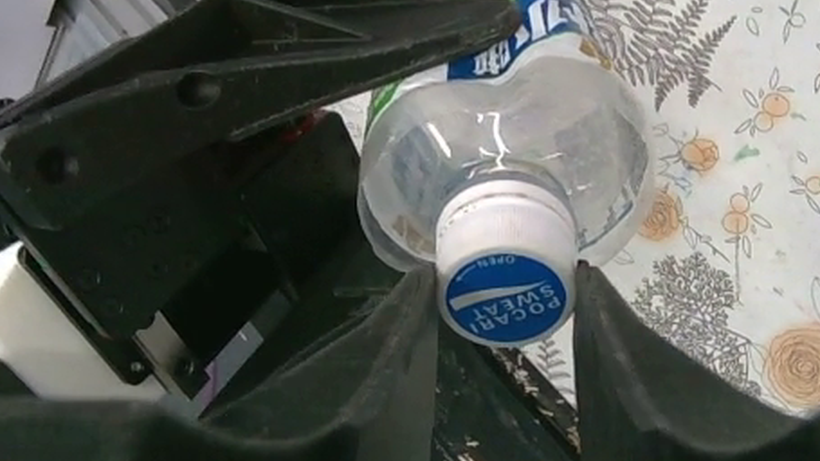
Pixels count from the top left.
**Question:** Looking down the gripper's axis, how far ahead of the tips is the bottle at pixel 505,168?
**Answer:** Estimated 2.4 centimeters.

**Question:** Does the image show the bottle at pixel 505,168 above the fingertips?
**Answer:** Yes.

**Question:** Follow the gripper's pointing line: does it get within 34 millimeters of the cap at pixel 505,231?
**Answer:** yes

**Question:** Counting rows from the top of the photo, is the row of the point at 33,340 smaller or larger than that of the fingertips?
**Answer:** The row number is larger for the point at 33,340.

